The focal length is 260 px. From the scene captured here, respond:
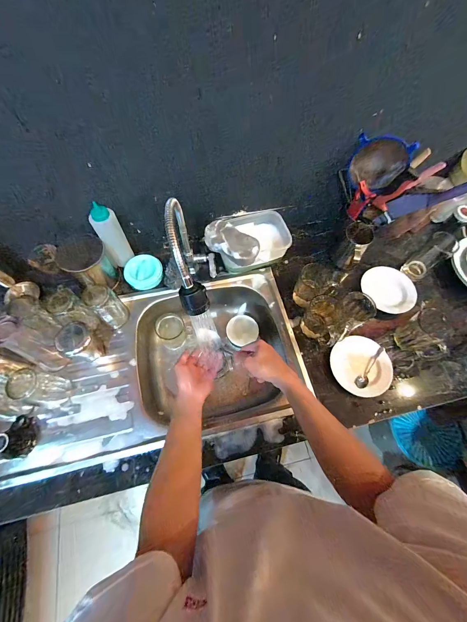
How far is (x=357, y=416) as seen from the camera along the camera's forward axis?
0.605m

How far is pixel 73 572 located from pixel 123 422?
3.555ft

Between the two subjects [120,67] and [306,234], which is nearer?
[120,67]

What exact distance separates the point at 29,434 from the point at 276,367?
0.551 m

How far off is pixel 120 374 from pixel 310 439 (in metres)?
0.456

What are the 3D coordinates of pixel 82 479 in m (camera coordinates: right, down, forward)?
(-0.309, 0.345, 0.540)

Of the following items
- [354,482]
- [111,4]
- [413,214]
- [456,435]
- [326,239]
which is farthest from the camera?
[456,435]

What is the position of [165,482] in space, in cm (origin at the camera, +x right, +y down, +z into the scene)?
(-10.7, 26.7, 41.1)

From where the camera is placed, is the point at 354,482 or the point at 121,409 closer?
the point at 354,482

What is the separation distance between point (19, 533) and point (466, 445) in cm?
188.5

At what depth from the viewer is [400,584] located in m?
0.214

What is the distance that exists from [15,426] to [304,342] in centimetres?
67.0

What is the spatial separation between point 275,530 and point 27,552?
1.338m

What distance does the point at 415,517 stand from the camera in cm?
30.3

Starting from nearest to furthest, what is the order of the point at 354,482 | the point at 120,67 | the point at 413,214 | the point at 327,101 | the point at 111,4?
the point at 354,482 < the point at 111,4 < the point at 120,67 < the point at 327,101 < the point at 413,214

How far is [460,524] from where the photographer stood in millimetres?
272

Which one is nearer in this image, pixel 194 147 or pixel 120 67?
pixel 120 67

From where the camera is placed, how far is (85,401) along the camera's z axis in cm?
60.7

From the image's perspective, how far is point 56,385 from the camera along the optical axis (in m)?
0.593

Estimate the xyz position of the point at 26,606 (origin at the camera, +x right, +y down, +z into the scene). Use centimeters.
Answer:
(-77.9, 111.1, 99.0)

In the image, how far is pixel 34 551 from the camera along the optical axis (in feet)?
3.502

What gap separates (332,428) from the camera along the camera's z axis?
1.397 feet

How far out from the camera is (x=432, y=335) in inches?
23.67
